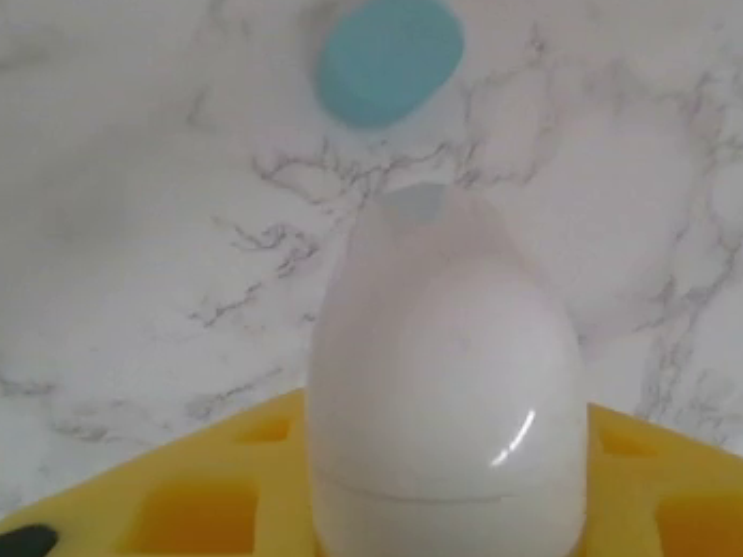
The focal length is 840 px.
<question>How wide does the hand have to open to take the blue case at column 390, row 58?
A: 31mm
B: 61mm
C: 16mm</question>
<answer>B</answer>
<question>Of the white charging case at column 450, row 403 and the blue case at column 390, row 58, which is a longer way from the camera?
A: the white charging case
B: the blue case</question>
<answer>B</answer>
